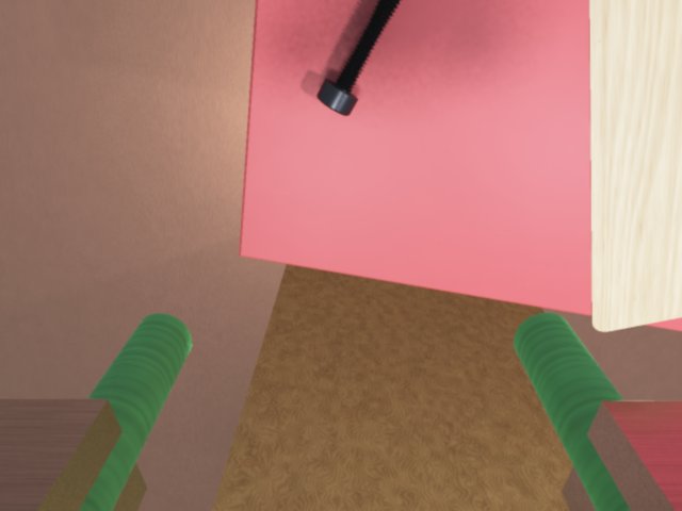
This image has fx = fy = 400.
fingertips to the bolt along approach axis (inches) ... 6.7
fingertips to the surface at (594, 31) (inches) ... 9.4
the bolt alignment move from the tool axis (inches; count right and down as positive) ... -0.2, -1.4
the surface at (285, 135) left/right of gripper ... left
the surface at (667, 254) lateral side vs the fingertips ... right
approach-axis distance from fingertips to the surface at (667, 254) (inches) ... 7.1
